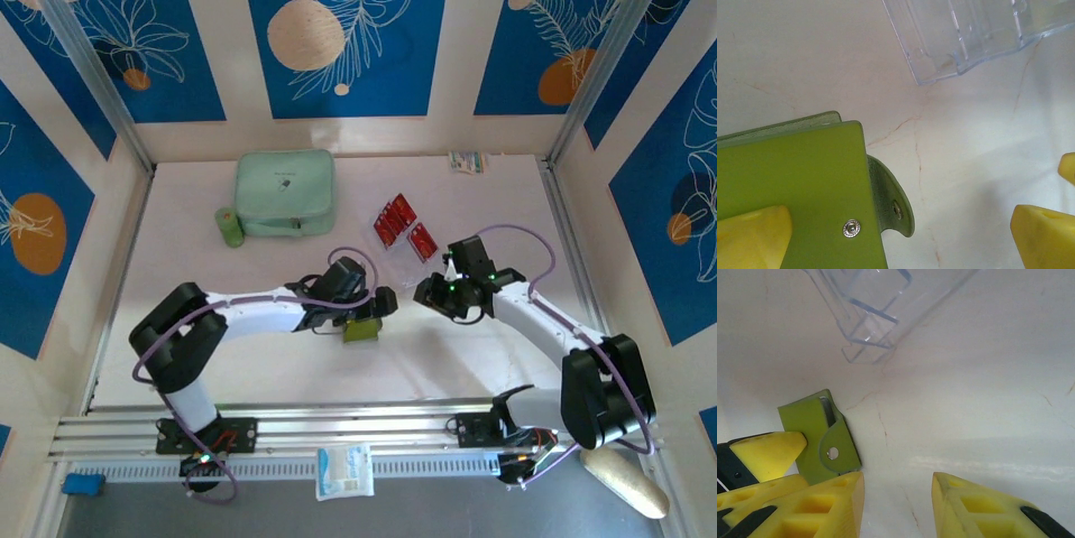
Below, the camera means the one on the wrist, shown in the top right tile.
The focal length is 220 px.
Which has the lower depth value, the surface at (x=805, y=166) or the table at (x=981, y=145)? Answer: surface at (x=805, y=166)
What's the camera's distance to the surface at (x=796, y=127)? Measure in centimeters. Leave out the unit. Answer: 10.7
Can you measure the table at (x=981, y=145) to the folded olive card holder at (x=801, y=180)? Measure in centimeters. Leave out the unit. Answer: 15.3
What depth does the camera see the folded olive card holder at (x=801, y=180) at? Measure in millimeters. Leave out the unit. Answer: 89
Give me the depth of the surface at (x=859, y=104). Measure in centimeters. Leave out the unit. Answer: 12.5
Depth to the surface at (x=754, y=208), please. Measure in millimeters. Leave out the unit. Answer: 84
